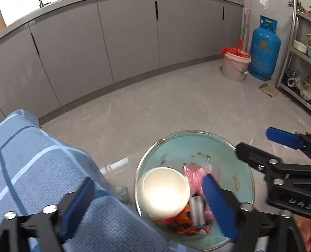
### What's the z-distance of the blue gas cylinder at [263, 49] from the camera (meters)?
1.061m

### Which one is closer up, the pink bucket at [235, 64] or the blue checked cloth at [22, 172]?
the blue checked cloth

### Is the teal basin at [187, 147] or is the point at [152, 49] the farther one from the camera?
the point at [152, 49]

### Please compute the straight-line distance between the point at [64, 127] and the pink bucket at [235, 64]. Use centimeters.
138.8cm

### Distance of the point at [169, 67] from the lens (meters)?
1.307m

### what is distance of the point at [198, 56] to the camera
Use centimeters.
139.6cm

